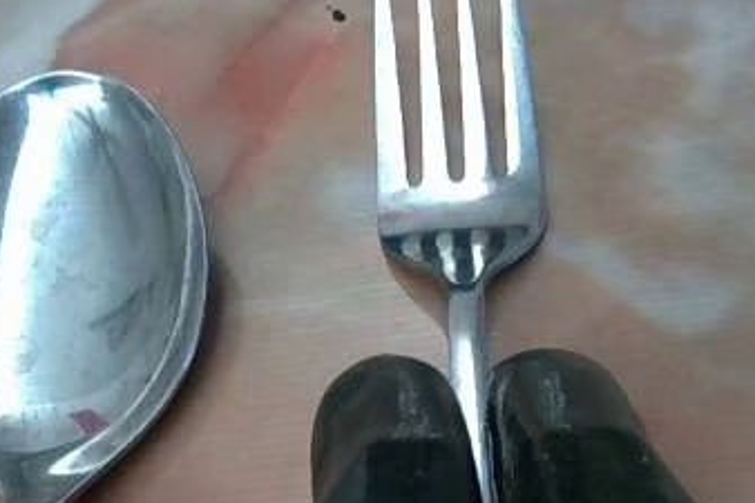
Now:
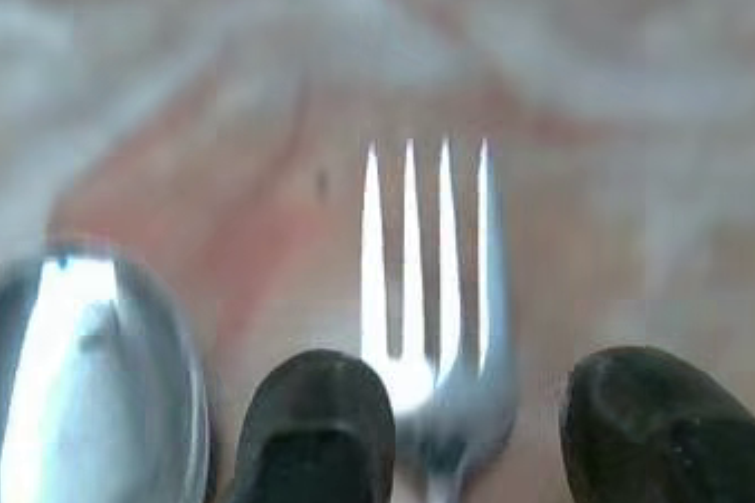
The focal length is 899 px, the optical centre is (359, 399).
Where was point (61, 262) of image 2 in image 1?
[49, 87]
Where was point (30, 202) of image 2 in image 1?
[33, 47]
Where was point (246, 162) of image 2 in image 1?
out of view
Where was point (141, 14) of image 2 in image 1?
out of view
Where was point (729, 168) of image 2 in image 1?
out of view
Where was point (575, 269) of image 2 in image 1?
[614, 89]
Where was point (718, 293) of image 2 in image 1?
out of view
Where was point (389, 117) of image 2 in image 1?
out of view
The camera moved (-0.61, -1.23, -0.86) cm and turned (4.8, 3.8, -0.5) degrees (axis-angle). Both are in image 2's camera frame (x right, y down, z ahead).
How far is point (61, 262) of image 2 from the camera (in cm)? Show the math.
Same point in image 1: (49, 87)
Lens distortion: small
Without the rotation = (49, 87) rotated by (-4.8, -3.8, 0.5) degrees = (-8, 160)
Shift in y = 160 - 262 = -102 px
Pixels from centre = 160 - 399 = -239 px
Depth = (focal length × move down - pixels from centre × move ahead) / shift = (899 × (-1.23) - (-239) × (-0.86)) / (-102) = (-1105.77 - 205.54) / (-102) = -1311.31 / (-102) = 12.9 cm
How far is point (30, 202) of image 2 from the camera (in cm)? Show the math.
Same point in image 1: (33, 47)
Lens distortion: small
Without the rotation = (33, 47) rotated by (-4.8, -3.8, 0.5) degrees = (-23, 120)
Shift in y = 120 - 202 = -82 px
Pixels from centre = 120 - 399 = -279 px
Depth = (focal length × move down - pixels from centre × move ahead) / shift = (899 × (-1.23) - (-279) × (-0.86)) / (-82) = (-1105.77 - 239.94) / (-82) = -1345.71 / (-82) = 16.4 cm
